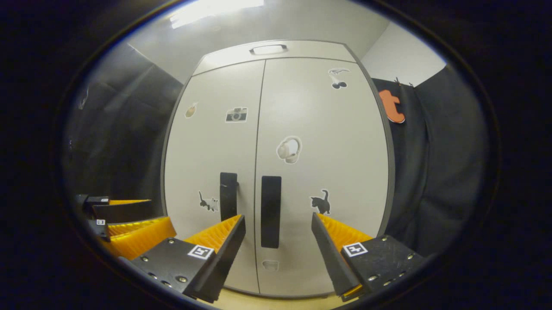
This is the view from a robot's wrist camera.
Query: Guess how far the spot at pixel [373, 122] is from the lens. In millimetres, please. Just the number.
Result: 206
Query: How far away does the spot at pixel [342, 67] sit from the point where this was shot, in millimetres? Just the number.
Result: 236
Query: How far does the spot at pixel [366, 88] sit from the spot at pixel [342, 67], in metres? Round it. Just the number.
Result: 0.09
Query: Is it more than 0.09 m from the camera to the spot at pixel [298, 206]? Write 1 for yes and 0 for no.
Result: 1
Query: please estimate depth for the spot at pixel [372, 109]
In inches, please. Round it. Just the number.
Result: 8
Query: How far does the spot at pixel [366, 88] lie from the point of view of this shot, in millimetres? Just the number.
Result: 217
